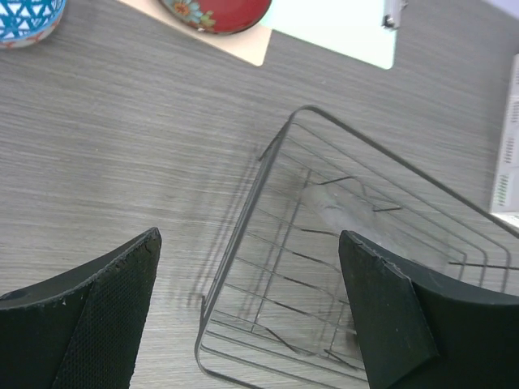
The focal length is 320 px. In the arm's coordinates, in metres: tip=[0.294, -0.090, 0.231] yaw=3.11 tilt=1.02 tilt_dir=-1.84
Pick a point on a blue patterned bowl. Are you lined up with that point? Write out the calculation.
Blue patterned bowl: pixel (24, 18)
Going straight down, the gripper lands at: (183, 231)
Offset right in the picture: about -0.147 m
Offset up in the picture: about 0.187 m
Picture right, in the arm's axes = (cos(yaw), sin(yaw)) = (cos(3.11), sin(3.11)) = (-1.000, 0.032)
Picture up, in the arm's axes = (-sin(yaw), cos(yaw)) = (-0.032, -1.000)
Move = offset right * picture right + offset up * picture up = -0.147 * (-1.000, 0.032) + 0.187 * (-0.032, -1.000) = (0.141, -0.192) m
Target = tip + move = (0.294, -0.090) + (0.141, -0.192) = (0.435, -0.282) m
Distance to move = sqrt(0.141^2 + (-0.192)^2) = 0.238 m
Lined up (within 0.02 m)? 0.238 >= 0.02, so no
